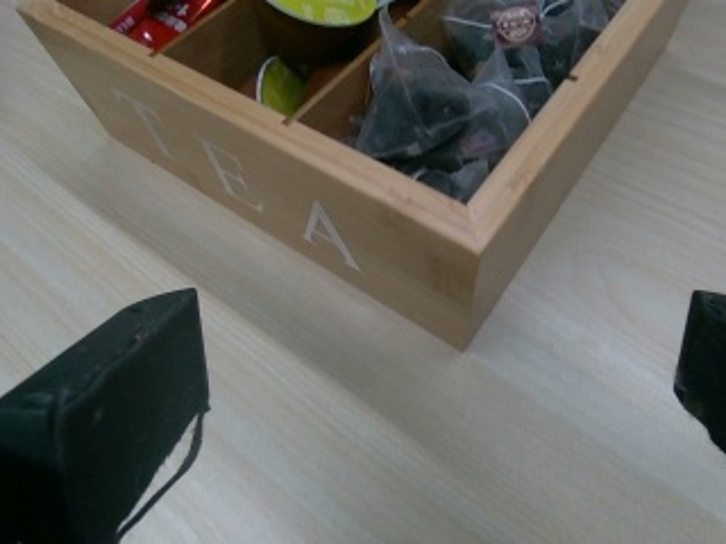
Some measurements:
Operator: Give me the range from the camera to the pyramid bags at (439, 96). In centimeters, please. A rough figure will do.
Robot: 17 centimeters.
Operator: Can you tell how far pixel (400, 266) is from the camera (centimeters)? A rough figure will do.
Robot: 17 centimeters.
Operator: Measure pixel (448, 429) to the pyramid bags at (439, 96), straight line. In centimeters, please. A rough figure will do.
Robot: 12 centimeters.
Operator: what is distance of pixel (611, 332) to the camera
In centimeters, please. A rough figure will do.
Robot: 19 centimeters.
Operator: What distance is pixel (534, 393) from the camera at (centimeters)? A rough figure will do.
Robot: 18 centimeters.
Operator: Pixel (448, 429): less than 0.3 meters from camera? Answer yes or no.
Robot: Yes.
